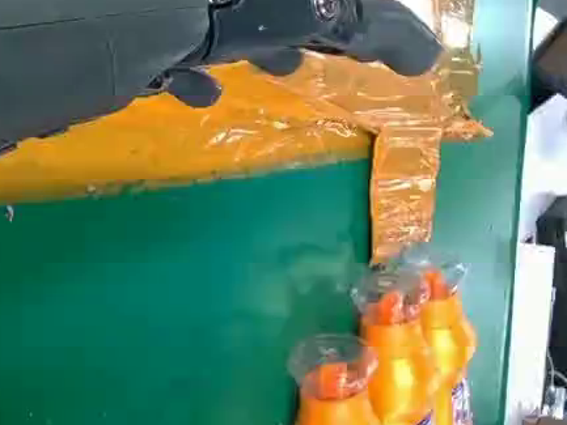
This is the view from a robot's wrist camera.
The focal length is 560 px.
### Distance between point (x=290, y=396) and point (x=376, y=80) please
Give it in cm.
25.3 centimeters

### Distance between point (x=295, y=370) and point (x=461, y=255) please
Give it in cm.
34.8 centimeters

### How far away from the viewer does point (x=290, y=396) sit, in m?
0.404 meters

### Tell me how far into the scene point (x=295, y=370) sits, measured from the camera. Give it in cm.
38.9 centimeters

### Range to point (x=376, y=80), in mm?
448 millimeters

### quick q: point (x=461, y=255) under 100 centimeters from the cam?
Yes

